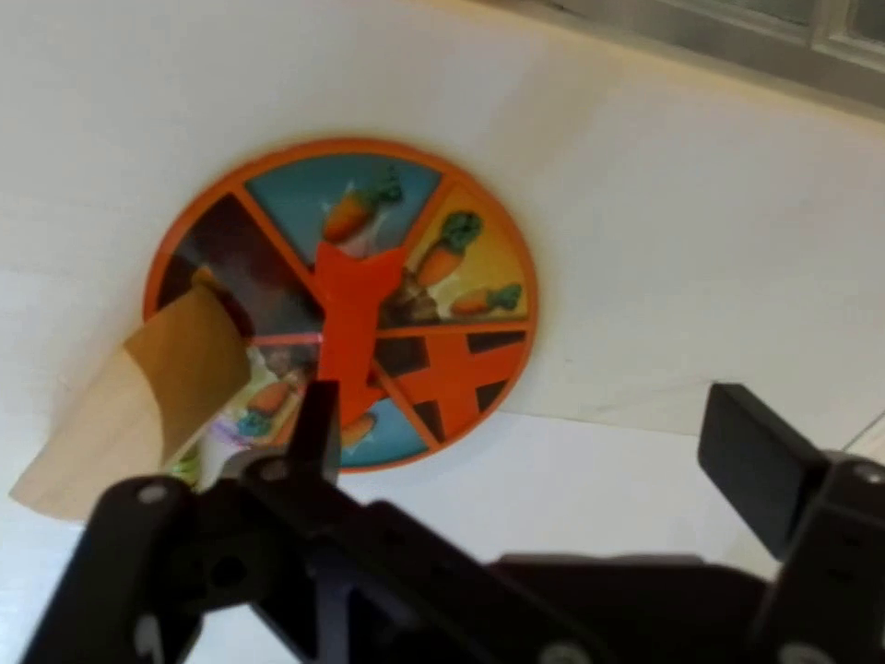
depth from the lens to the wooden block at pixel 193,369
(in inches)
6.0 inches

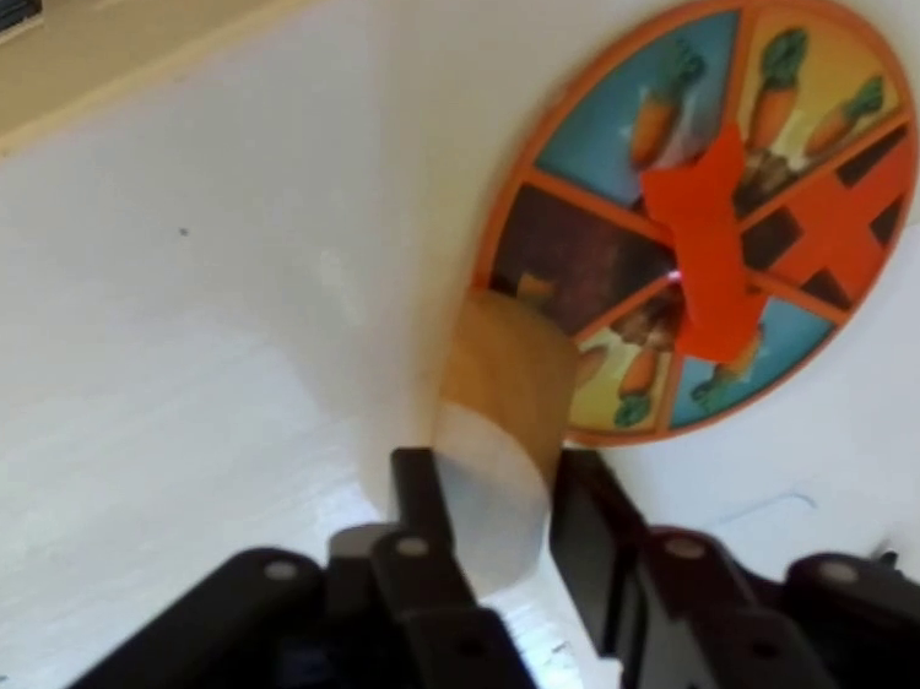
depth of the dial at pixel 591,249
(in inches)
6.9 inches

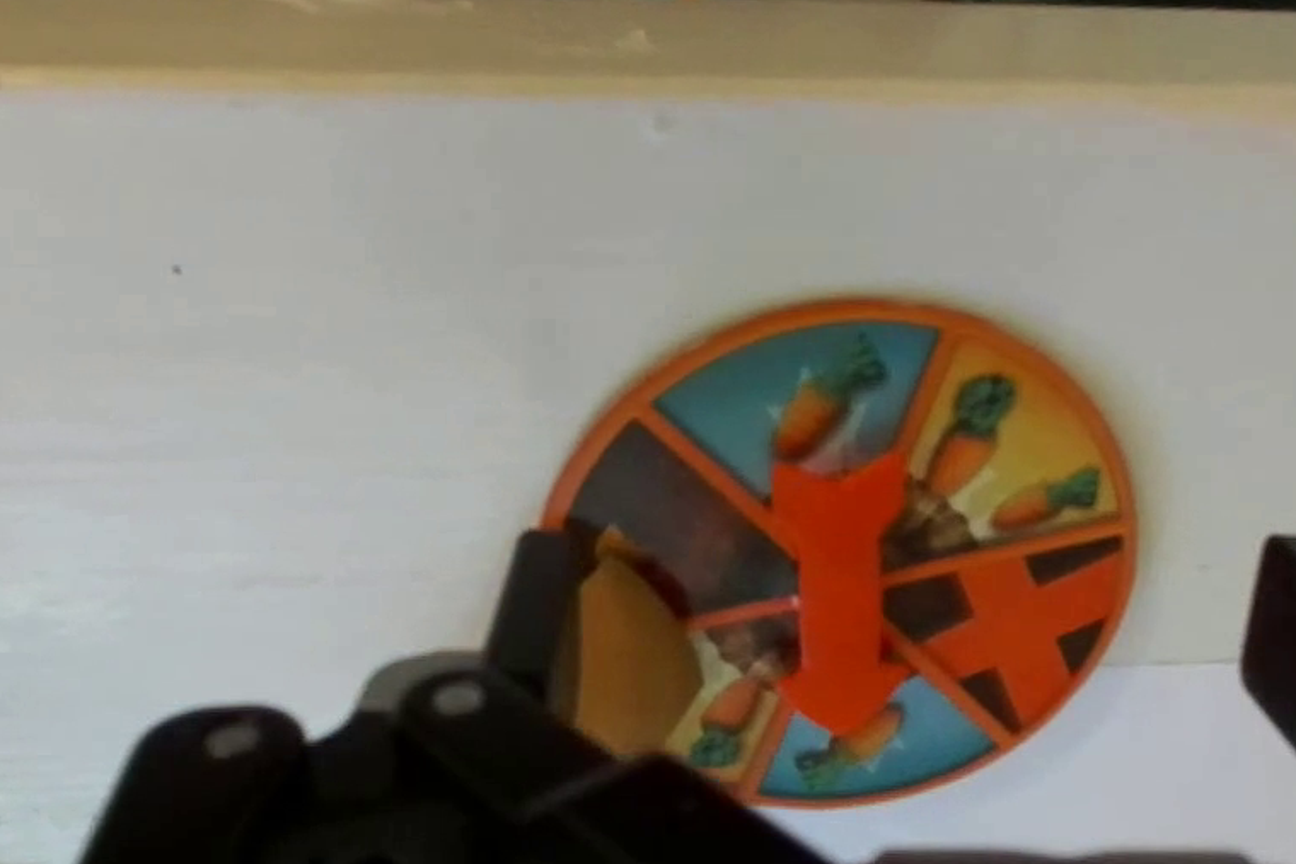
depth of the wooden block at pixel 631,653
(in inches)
7.5 inches

